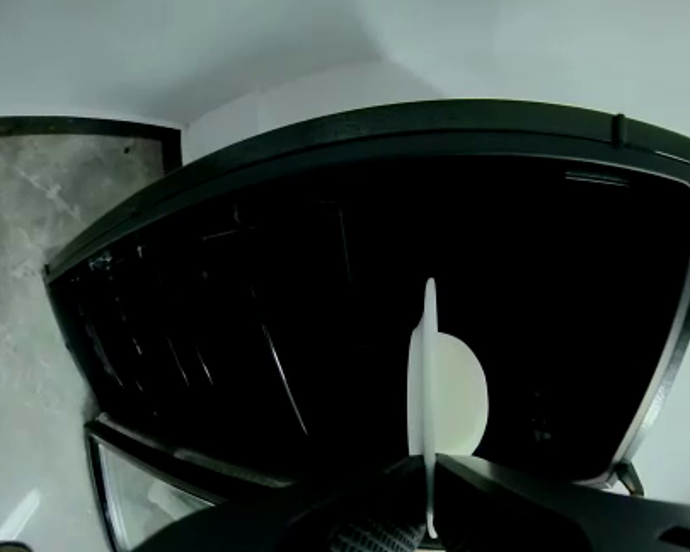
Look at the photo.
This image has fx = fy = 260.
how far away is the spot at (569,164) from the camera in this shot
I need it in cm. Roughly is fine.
approx. 12 cm

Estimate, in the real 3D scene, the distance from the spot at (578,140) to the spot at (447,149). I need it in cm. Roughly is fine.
approx. 8 cm

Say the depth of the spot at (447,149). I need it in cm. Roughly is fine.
approx. 14 cm

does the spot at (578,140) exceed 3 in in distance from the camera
yes

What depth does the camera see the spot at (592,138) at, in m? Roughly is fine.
approx. 0.11 m

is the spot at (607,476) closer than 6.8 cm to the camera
no

